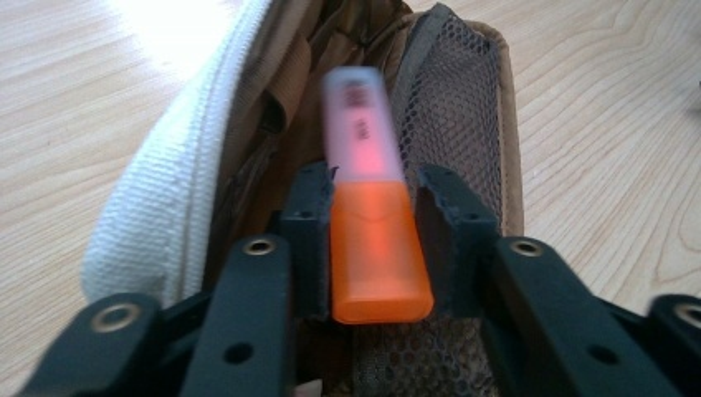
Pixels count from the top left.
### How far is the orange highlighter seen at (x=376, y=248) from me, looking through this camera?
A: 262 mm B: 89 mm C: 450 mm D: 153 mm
B

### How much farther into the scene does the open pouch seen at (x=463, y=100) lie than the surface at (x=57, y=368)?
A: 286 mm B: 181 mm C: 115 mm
C

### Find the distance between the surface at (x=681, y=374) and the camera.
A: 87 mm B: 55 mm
B

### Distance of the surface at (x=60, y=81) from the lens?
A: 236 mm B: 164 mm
A

